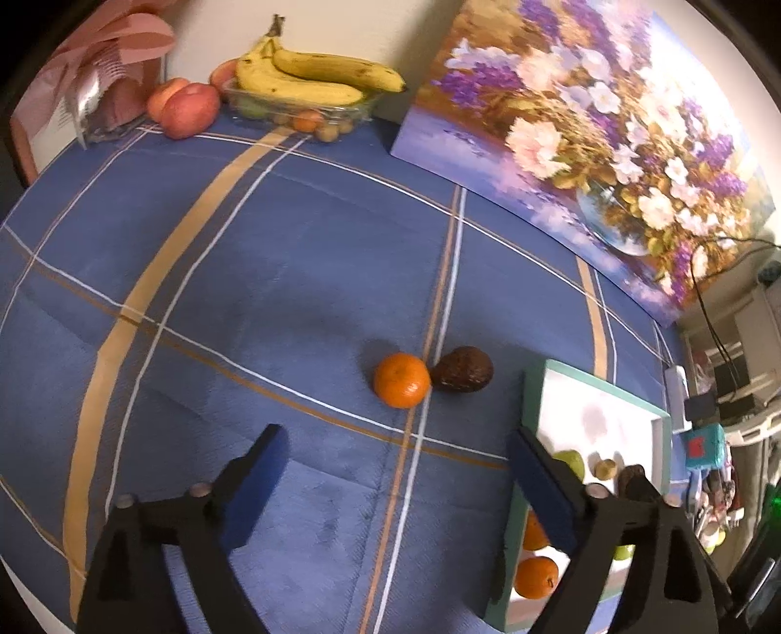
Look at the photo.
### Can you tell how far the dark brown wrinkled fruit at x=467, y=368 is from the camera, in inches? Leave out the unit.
7.9

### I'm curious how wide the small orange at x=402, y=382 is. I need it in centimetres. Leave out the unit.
3.4

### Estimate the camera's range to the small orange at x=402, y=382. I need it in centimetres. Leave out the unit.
18.0

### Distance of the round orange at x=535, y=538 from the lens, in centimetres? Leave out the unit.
16.4

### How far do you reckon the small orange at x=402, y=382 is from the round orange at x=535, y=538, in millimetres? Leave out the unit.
152

